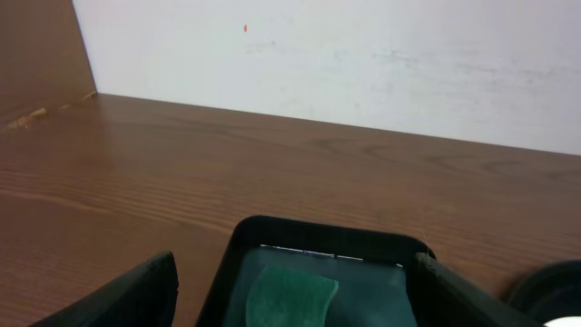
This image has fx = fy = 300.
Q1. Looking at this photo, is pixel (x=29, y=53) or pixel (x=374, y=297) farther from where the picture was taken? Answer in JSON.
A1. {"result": "pixel (x=29, y=53)"}

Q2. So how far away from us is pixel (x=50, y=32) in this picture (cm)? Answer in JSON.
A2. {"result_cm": 52.1}

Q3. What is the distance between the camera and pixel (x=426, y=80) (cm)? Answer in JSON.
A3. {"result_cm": 52.7}

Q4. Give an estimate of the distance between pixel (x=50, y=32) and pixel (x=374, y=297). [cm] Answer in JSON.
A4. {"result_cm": 67.0}

